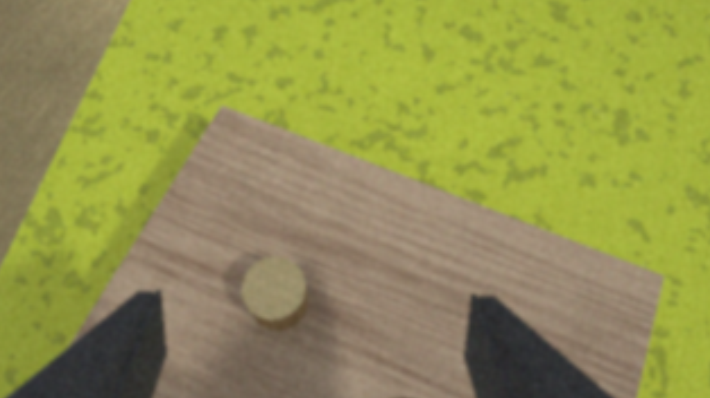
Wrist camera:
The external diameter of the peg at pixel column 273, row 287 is 19 mm.
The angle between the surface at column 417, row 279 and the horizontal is 0°.
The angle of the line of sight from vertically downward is 24°.
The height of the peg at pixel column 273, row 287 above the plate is 14 mm.
